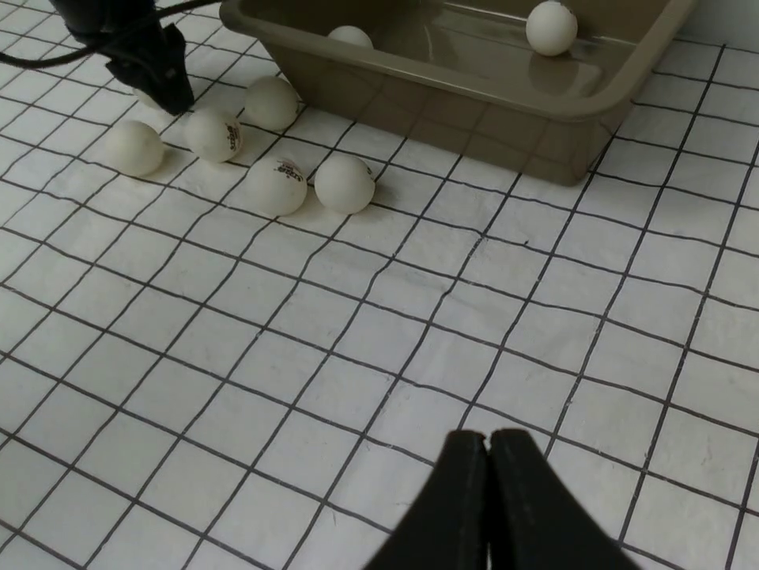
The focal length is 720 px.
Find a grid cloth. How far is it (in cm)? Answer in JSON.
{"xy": [220, 365], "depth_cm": 44.1}
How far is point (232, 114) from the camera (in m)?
0.599
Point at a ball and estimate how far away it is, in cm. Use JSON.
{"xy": [343, 183], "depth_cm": 48.4}
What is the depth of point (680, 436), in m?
0.377
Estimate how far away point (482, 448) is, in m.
0.106
